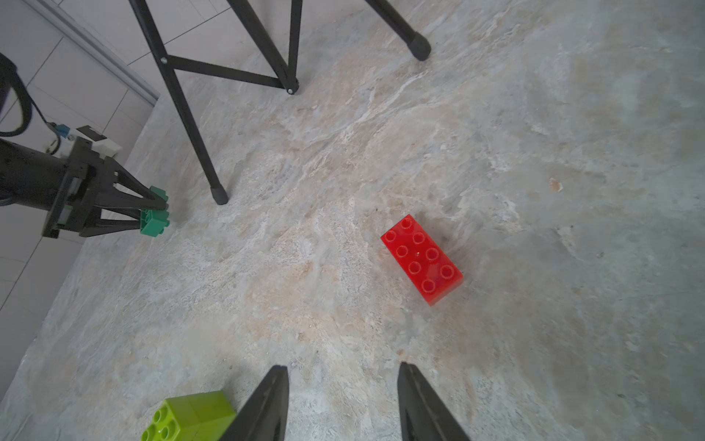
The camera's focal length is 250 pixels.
Compared with the fingertips, the glossy red brick @ (421, 259) sits off to the side by 6.1 cm to the right.
The camera sees the glossy red brick @ (421, 259) at a depth of 19.2 cm.
